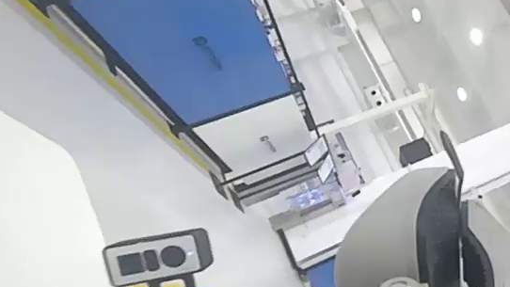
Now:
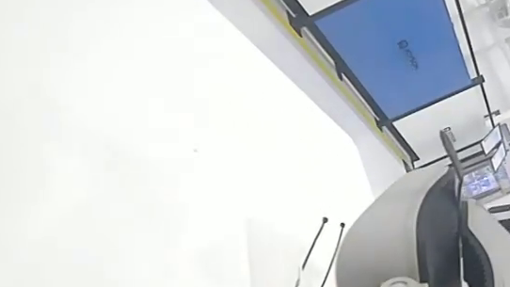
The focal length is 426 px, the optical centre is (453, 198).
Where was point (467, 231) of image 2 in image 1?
on the gripper
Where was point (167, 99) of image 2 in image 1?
out of view
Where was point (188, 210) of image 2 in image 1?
out of view
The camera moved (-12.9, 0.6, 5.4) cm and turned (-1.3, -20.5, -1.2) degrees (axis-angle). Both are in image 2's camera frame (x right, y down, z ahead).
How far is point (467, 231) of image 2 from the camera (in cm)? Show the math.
Match in image 1: it moves with the camera, so can't triangulate
Estimated depth ≈ 12.4 cm
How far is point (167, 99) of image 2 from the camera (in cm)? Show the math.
Match in image 1: out of view, so can't triangulate
Estimated depth ≈ 34.0 cm
